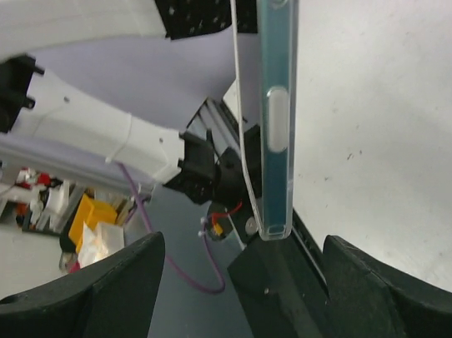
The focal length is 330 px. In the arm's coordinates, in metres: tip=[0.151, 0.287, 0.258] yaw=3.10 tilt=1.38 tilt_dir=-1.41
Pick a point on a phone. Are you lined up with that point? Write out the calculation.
Phone: at (267, 52)
Where the gripper would land if lowered straight down: (440, 294)
Offset right in the picture ≈ 0.064 m (measured parallel to the ground, though from here the point appears left of the landing spot)
Offset up in the picture ≈ 0.027 m
Picture right, in the arm's axes = (cos(yaw), sin(yaw)) = (cos(3.10), sin(3.10)) = (-0.999, 0.042)
Picture up, in the arm's axes = (-sin(yaw), cos(yaw)) = (-0.042, -0.999)
Move = offset right × picture right + offset up × picture up = 0.064 × (-0.999, 0.042) + 0.027 × (-0.042, -0.999) = (-0.065, -0.024) m
Goal = tip + move = (0.151, 0.287) + (-0.065, -0.024) = (0.086, 0.263) m
Distance to move = √((-0.065)² + (-0.024)²) = 0.069 m
Lined up (within 0.02 m)? 0.069 ≥ 0.02, so no
